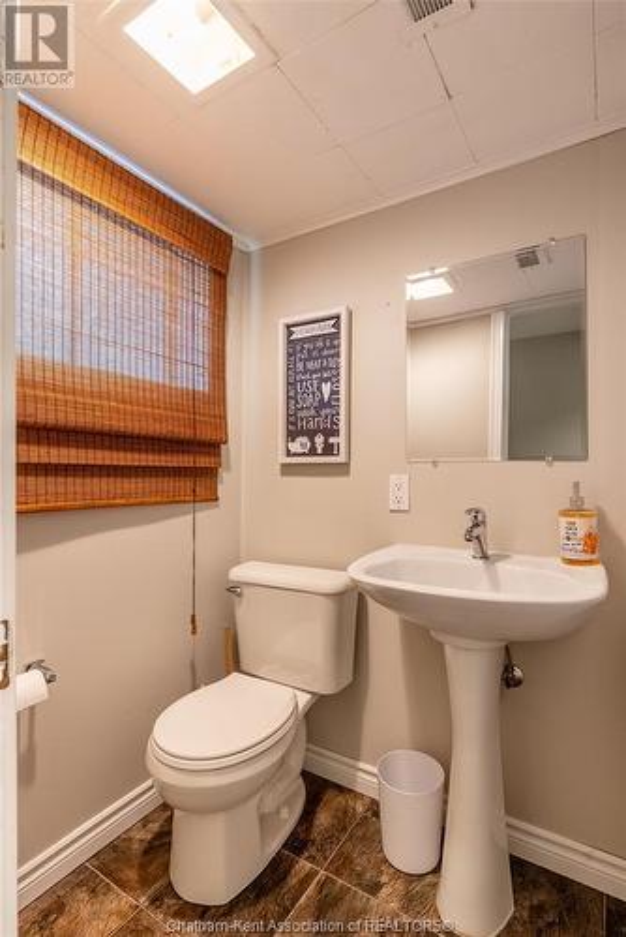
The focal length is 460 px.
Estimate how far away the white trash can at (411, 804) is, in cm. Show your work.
Opposite edges: (411, 750), (411, 875)
Actual size ~ 36.9 cm
Apparent size = 875 - 750 = 125 px
Distance = focal length * actual size / apparent size = 460 * 36.9 / 125 = 135.8 cm
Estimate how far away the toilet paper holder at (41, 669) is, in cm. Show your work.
Opposite edges: (27, 664), (56, 681)
Actual size ~ 9.2 cm
Apparent size = sqrt((56 - 27)**2 + (681 - 664)**2) = 34 px
Distance = focal length * actual size / apparent size = 460 * 9.2 / 34 = 124.5 cm
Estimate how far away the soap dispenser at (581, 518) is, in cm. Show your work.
Opposite edges: (576, 481), (580, 565)
Actual size ~ 23.0 cm
Apparent size = sqrt((580 - 576)**2 + (565 - 481)**2) = 84 px
Distance = focal length * actual size / apparent size = 460 * 23.0 / 84 = 126.0 cm
